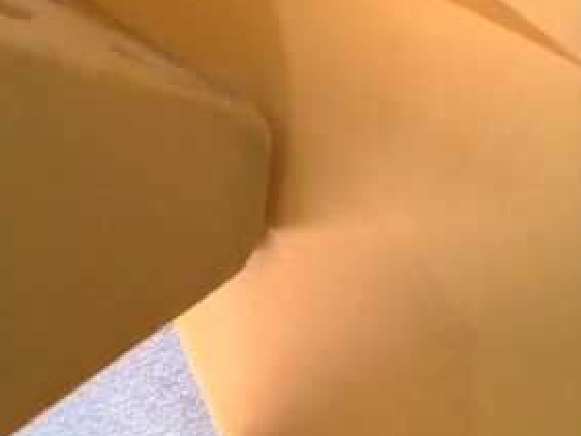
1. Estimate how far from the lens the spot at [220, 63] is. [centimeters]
7.6 cm
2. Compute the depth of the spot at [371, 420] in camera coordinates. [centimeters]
7.7 cm
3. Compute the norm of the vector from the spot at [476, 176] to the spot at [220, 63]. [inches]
1.1 in
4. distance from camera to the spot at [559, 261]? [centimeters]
6.1 cm
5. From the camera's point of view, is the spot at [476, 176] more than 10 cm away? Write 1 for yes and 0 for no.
0
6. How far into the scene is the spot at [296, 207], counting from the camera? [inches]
3.0 in
